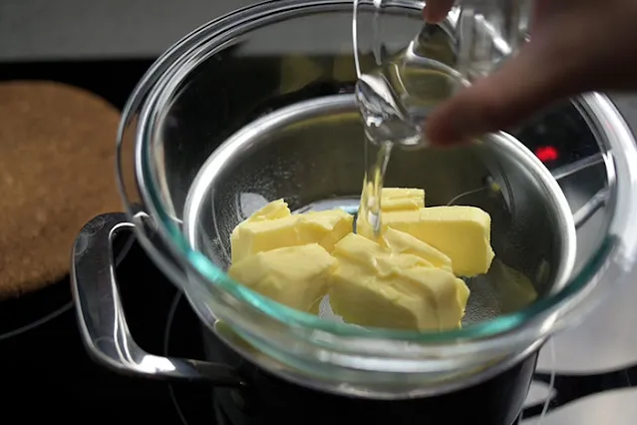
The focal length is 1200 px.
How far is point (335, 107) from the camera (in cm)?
61.5
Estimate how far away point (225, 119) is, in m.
0.60
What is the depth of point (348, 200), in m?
0.62
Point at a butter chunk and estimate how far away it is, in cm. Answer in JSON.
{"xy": [393, 288], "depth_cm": 50.8}
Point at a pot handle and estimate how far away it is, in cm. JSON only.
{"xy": [113, 318], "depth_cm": 51.4}
